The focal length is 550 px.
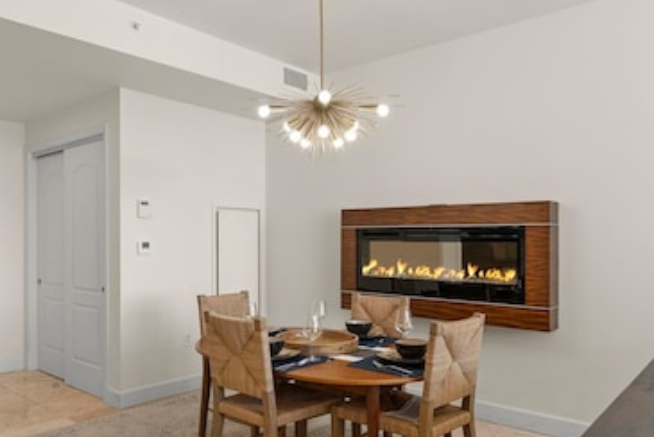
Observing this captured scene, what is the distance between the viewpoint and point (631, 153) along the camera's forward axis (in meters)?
3.43

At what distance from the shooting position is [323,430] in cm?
358

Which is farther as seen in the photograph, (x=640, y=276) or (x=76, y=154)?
(x=76, y=154)

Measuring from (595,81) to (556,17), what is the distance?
1.68 ft

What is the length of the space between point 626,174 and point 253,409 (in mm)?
2581

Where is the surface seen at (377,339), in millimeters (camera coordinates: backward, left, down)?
(-3174, -282, 706)

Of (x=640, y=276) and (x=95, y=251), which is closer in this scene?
(x=640, y=276)

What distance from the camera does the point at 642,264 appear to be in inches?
133

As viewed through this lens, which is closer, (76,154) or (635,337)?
(635,337)

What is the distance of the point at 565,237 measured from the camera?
11.9ft

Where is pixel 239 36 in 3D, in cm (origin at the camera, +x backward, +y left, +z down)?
(-403, 65, -131)

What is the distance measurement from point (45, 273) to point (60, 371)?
0.94 meters

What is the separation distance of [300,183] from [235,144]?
701 mm

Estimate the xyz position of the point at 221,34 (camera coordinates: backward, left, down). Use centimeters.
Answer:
(-399, 78, -132)

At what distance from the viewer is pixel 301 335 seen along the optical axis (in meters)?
3.06

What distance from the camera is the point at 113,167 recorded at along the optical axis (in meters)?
4.14

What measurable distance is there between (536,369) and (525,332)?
0.25 metres

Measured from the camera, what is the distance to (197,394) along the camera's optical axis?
4441 mm

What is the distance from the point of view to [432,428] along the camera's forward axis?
2.34 meters

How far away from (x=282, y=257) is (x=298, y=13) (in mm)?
2285

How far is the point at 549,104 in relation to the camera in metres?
3.73
